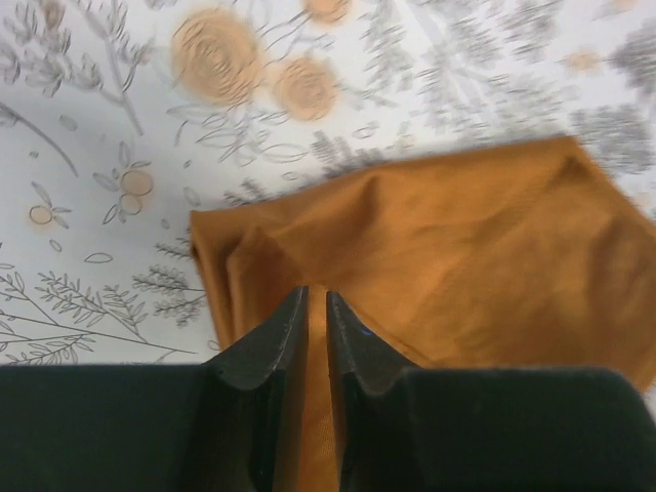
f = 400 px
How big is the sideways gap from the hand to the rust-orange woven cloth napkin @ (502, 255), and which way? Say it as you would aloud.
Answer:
Right: four inches.
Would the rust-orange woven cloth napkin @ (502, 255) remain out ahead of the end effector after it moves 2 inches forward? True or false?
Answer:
True.
